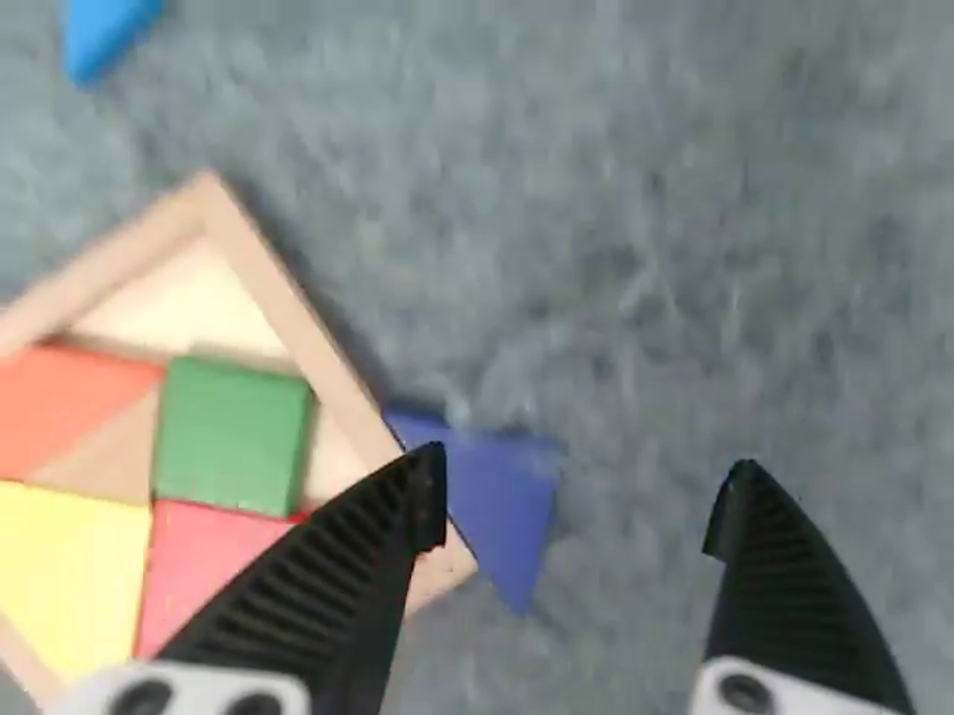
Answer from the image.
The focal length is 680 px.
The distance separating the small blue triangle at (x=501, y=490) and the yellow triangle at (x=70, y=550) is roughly 0.12 meters.
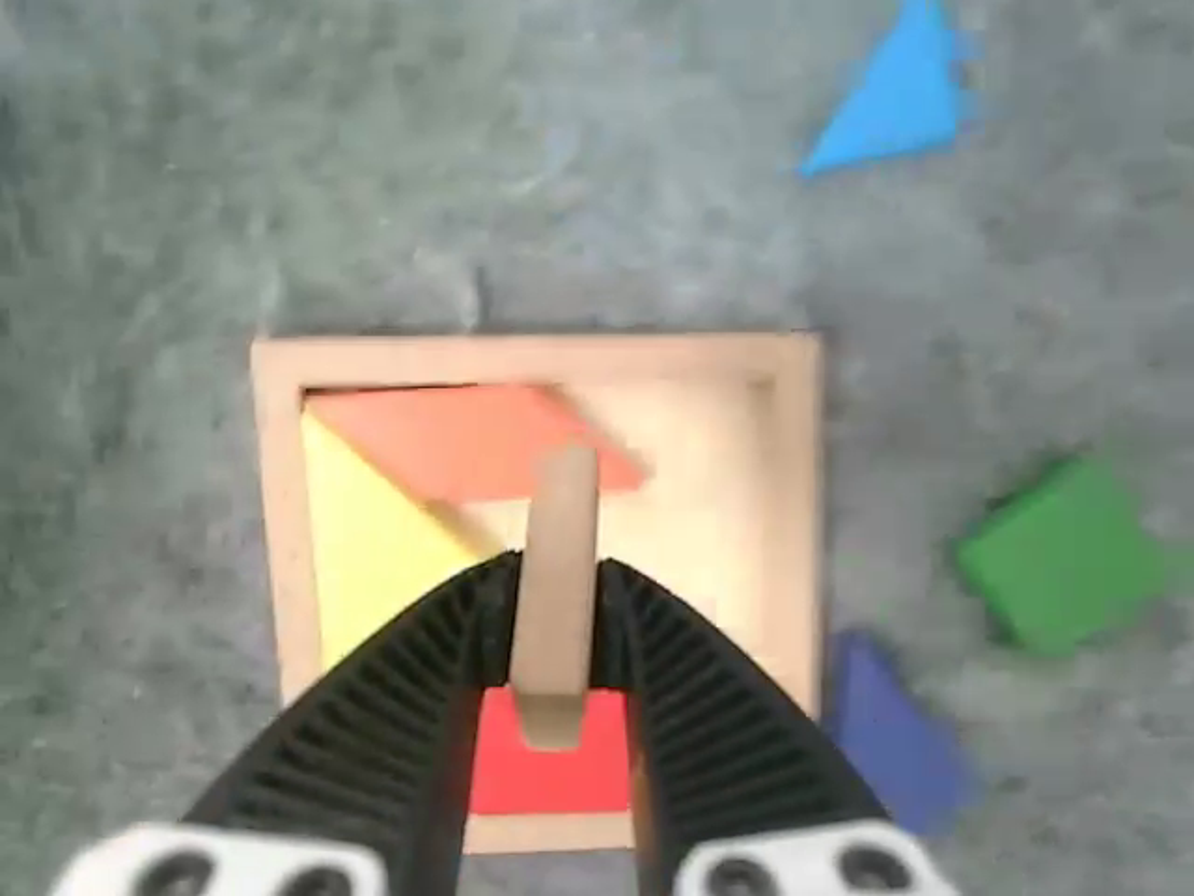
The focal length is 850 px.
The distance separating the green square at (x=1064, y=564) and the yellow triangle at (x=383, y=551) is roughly 0.16 meters.
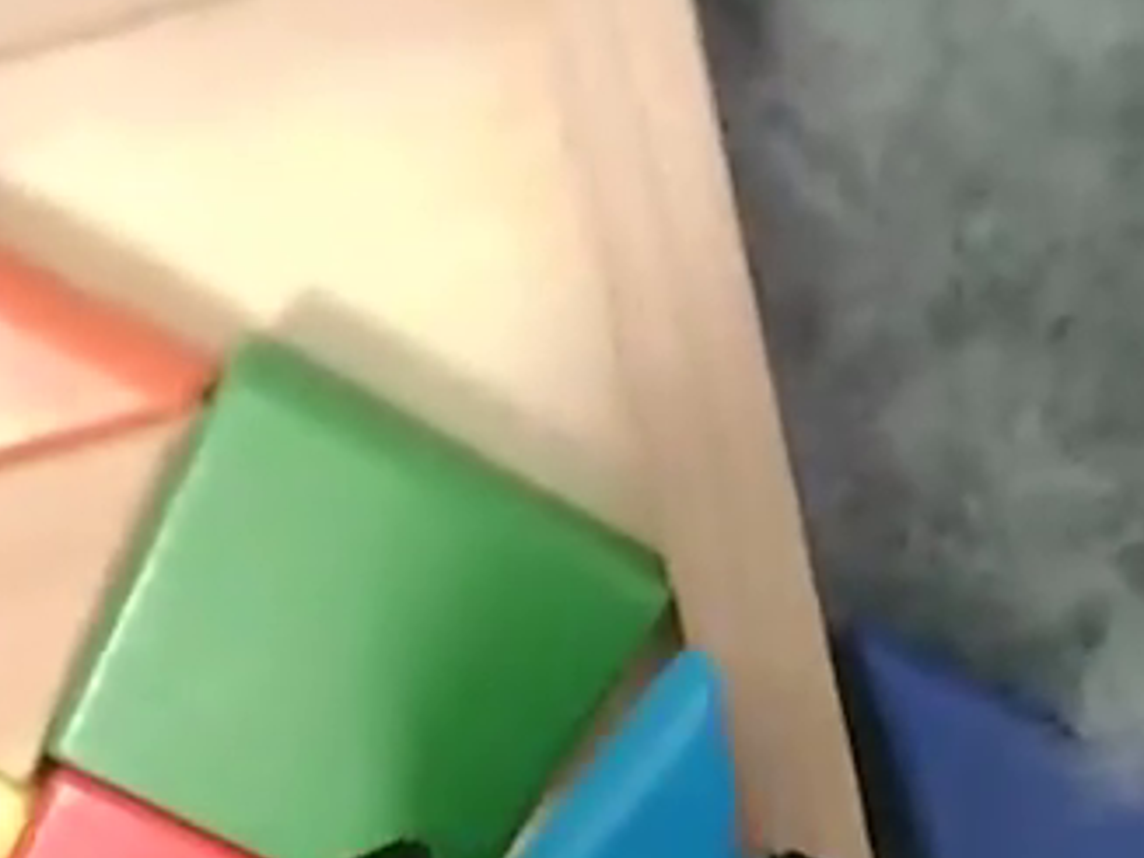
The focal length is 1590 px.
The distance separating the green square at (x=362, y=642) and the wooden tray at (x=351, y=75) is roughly 0.04 meters.
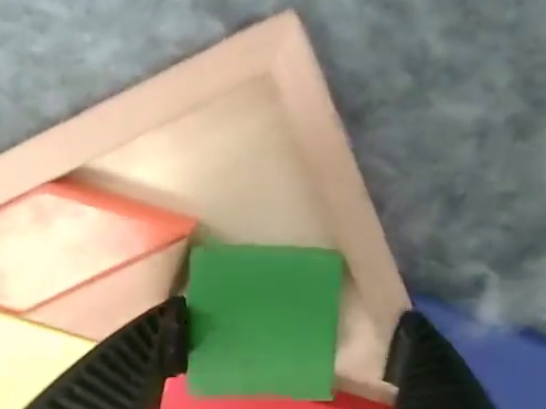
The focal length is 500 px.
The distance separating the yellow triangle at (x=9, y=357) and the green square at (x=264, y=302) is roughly 0.07 meters.
